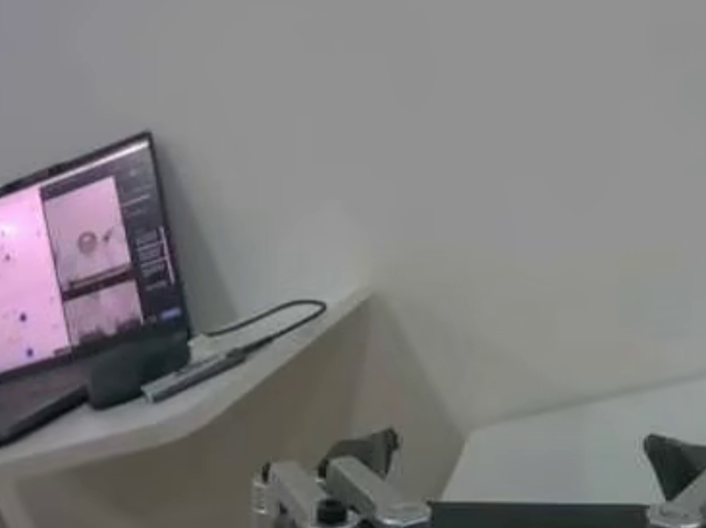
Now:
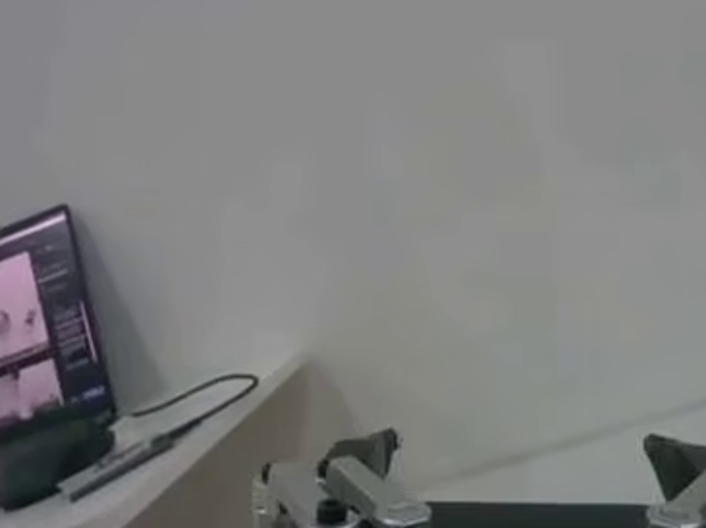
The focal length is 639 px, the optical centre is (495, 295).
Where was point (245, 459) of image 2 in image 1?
[310, 386]
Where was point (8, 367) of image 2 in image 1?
[94, 285]
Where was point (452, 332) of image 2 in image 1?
[517, 271]
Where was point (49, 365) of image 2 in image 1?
[131, 285]
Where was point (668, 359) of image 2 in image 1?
out of view
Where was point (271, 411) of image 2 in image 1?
[337, 335]
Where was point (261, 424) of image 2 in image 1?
[326, 353]
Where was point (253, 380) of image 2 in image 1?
[321, 306]
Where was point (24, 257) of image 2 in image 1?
[109, 181]
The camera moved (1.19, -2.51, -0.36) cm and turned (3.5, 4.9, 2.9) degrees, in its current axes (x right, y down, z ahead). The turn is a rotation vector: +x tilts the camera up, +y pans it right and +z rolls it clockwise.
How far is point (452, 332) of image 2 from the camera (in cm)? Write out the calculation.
Same point in image 1: (517, 271)
Lens distortion: small
With the camera's turn undone = (517, 271) rotated by (-3.5, -4.9, -2.9) degrees = (462, 310)
Parallax in y = 310 - 332 = -22 px
Pixels from centre = 310 - 295 = 15 px
Depth = (focal length * move down - pixels from centre * move ahead) / parallax = (639 * (-2.51) - 15 * (-0.36)) / (-22) = (-1603.89 - (-5.4)) / (-22) = -1598.49 / (-22) = 72.7 cm
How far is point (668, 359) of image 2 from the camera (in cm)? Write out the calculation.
Same point in image 1: out of view, so can't triangulate
Depth: about 70.5 cm
